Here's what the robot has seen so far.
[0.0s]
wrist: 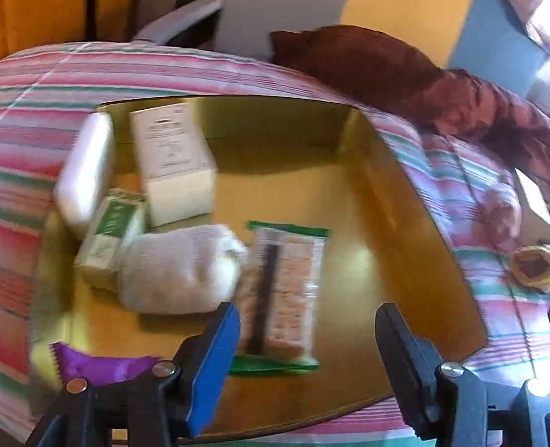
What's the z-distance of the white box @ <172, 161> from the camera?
21.3 cm

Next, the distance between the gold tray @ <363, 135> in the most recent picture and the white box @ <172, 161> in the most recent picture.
19.6 cm

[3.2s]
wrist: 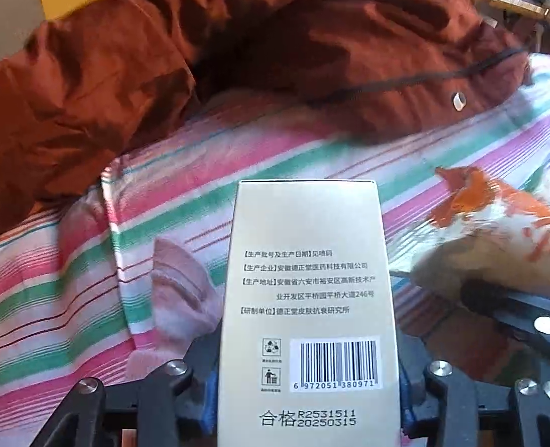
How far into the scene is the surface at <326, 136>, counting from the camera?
20.5 cm

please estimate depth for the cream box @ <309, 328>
8.5 cm

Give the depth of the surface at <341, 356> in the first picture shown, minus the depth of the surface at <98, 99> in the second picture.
5.1 cm

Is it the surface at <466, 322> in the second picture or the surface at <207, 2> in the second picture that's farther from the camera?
the surface at <207, 2> in the second picture

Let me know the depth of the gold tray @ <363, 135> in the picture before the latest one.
30.6 cm

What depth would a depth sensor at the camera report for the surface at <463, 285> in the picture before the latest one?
18.3 cm

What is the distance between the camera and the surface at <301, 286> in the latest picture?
9.2 cm

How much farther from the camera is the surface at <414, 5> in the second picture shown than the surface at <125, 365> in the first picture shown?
5.0 cm

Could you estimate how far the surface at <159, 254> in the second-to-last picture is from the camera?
17.7 cm

